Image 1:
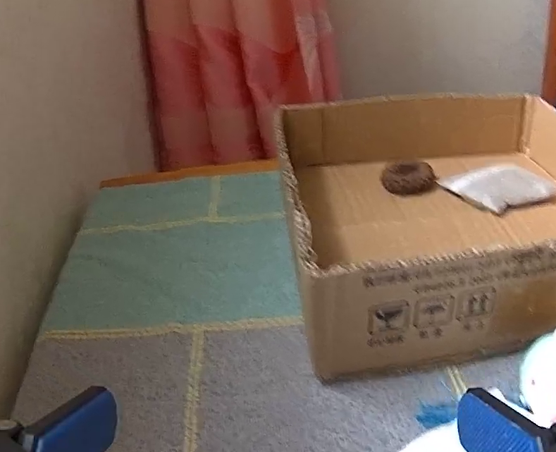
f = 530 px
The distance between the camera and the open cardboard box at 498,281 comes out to ten inches.
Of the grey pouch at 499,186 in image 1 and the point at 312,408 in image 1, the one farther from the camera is the grey pouch at 499,186 in image 1.
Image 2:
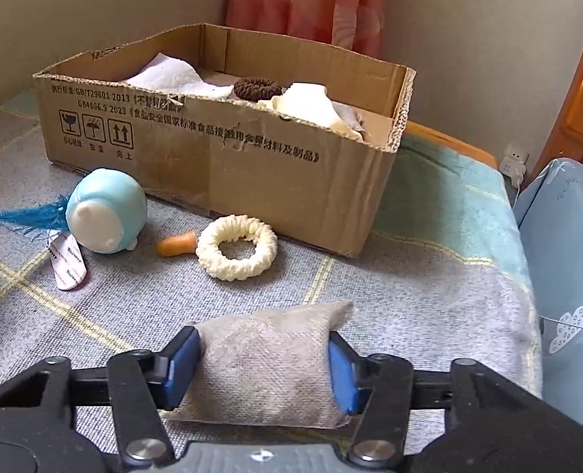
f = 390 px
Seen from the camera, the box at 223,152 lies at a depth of eight inches.
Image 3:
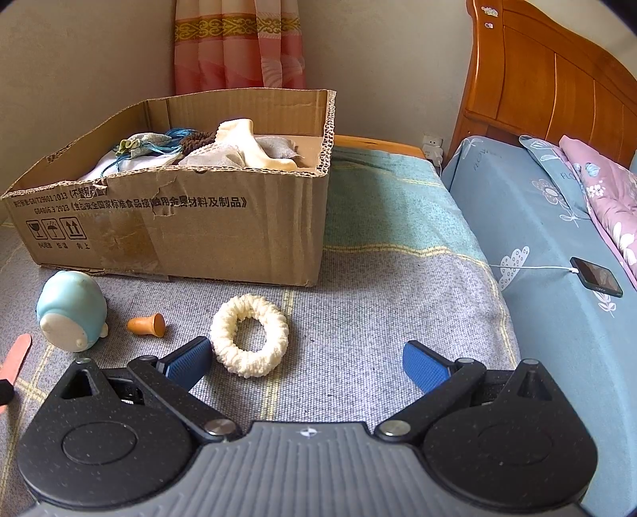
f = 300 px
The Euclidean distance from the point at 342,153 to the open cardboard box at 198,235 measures nine inches.
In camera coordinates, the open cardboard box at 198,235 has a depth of six inches.
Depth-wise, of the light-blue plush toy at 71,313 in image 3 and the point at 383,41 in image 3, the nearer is the light-blue plush toy at 71,313 in image 3.
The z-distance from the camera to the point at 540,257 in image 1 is ten inches.
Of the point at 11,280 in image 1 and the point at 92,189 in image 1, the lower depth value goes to the point at 11,280 in image 1.
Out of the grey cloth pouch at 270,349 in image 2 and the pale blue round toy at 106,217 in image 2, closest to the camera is the grey cloth pouch.
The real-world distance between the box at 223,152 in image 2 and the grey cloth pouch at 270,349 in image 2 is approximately five inches.
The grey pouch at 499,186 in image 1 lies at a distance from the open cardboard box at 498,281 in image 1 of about six inches.
